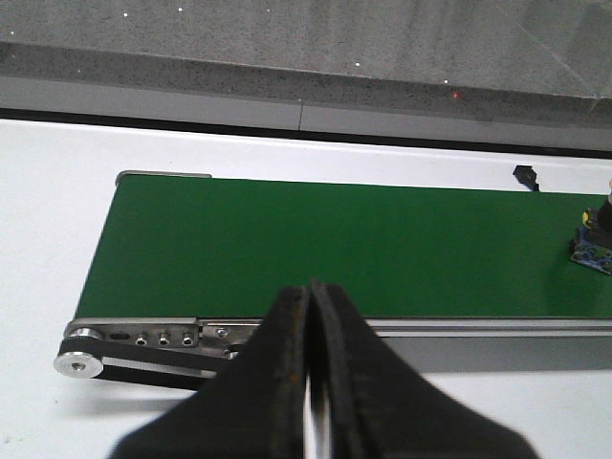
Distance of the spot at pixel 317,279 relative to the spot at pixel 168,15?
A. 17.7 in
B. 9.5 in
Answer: A.
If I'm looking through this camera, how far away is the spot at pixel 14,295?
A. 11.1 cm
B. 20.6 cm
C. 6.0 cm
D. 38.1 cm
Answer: D.
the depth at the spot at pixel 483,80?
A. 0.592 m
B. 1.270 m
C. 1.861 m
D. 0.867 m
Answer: A.
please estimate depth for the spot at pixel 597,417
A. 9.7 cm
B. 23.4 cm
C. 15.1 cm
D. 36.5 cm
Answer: D.
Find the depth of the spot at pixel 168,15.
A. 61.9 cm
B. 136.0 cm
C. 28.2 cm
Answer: A.
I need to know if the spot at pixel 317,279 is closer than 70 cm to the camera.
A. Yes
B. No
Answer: A.
